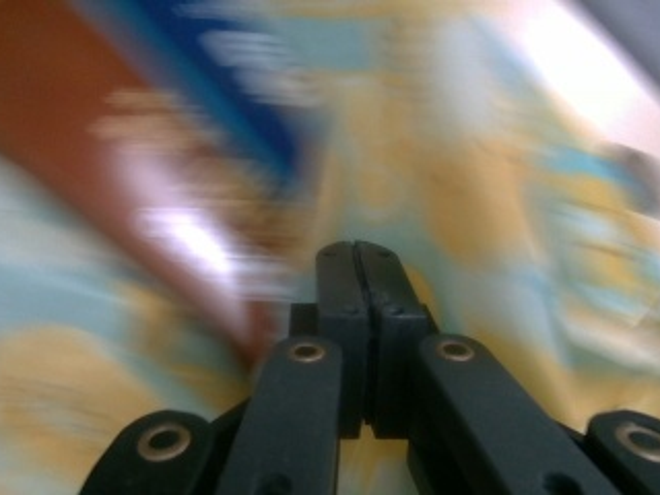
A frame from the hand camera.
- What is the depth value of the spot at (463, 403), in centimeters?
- It's roughly 6.1cm from the lens.
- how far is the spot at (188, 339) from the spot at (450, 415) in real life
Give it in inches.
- Around 4.6in.
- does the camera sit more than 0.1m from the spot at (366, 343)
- no
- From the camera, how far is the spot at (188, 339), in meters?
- 0.156m, roughly.
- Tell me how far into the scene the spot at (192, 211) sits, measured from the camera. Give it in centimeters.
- Roughly 15.6cm from the viewpoint.
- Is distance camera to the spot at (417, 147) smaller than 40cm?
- yes
